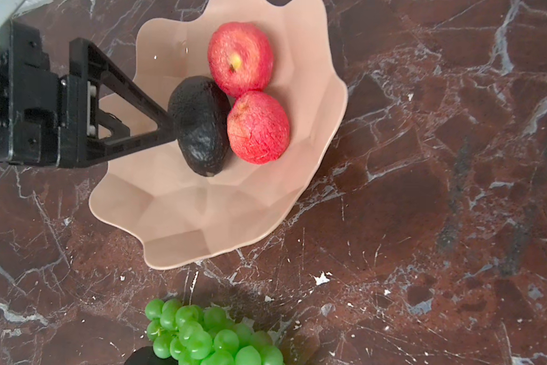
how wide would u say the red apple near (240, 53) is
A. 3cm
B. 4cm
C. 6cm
C.
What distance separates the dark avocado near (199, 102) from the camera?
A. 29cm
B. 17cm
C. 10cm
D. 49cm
A.
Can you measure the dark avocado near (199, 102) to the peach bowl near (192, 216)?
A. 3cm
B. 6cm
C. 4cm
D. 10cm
D.
